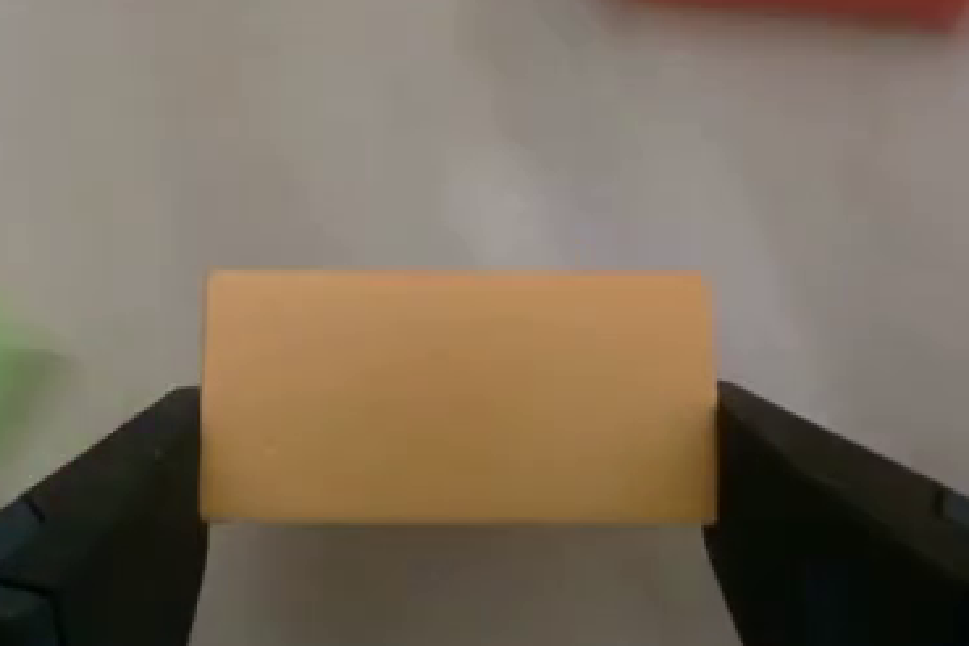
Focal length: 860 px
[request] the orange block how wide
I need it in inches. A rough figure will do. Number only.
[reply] 1
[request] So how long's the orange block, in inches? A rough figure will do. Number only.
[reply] 2
